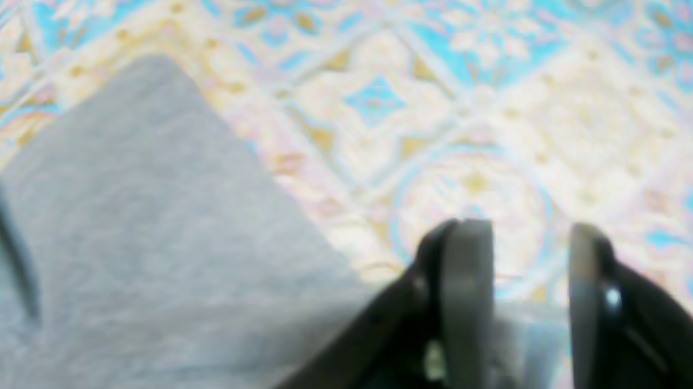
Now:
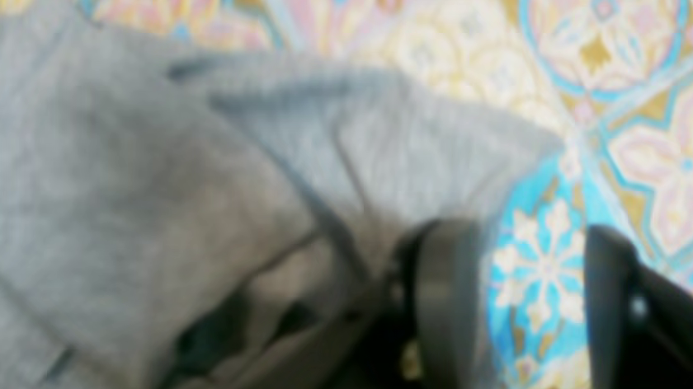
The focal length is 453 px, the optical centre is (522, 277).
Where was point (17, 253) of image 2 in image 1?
out of view
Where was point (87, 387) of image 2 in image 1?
out of view
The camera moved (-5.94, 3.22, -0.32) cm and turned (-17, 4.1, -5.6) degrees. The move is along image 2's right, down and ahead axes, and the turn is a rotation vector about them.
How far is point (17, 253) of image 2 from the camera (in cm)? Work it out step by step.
Same point in image 1: out of view, so can't triangulate
Estimated depth ≈ 19.2 cm
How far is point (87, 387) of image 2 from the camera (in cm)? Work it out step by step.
Same point in image 1: out of view, so can't triangulate
Estimated depth ≈ 20.1 cm
